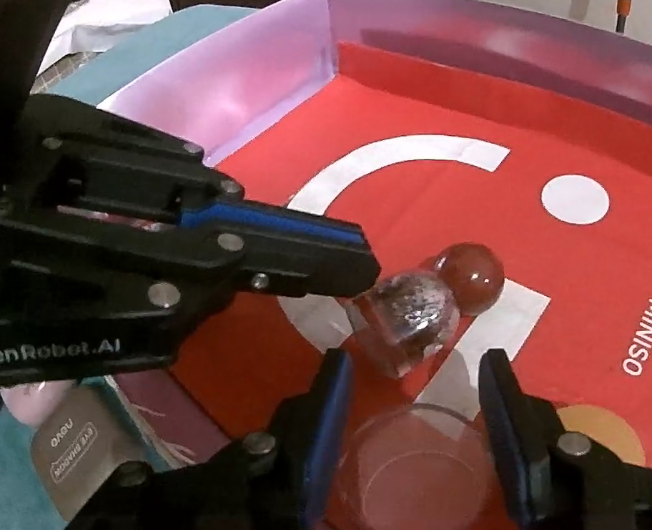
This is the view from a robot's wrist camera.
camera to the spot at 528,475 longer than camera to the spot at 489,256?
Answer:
No
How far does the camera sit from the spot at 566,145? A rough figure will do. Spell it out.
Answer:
Eight inches
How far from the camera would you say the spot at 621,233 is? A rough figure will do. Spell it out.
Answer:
Six inches
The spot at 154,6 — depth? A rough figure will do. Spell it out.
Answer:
Twenty-six inches
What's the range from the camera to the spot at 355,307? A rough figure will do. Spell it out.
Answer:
Six inches
